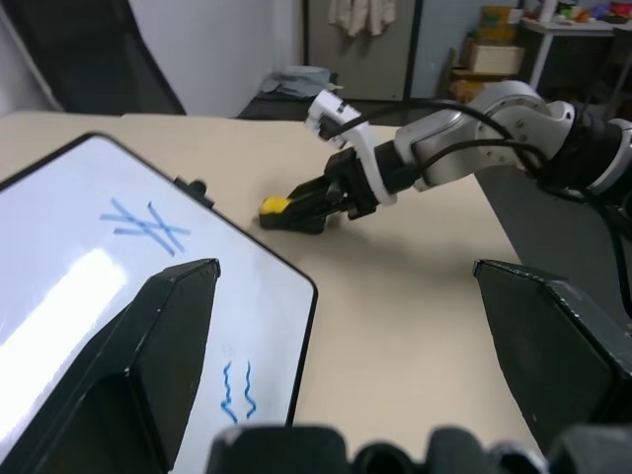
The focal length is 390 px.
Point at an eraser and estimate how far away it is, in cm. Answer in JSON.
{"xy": [276, 207], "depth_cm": 40.9}
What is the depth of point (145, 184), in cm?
28.2
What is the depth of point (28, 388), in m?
0.17
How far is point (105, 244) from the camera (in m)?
0.23
